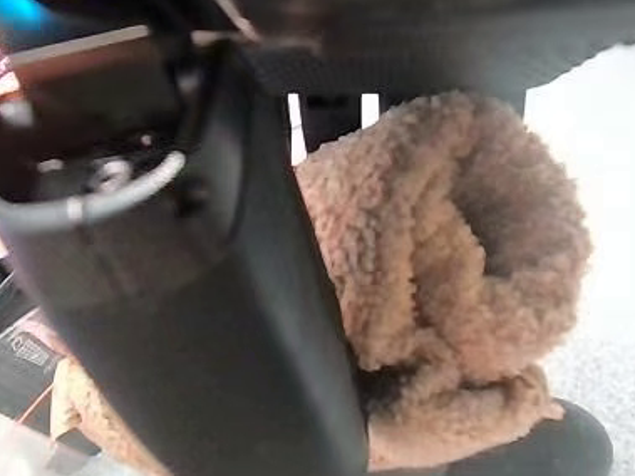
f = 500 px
The camera's distance to point [143, 374] comes out to 2.9 inches.
Taking depth into account, point [223, 396] and point [136, 351] are 0.6 inches apart.
A straight line from point [139, 428] to point [434, 329] would be 1.9 inches long.
Point [46, 275] has a depth from the camera of 2.5 inches.
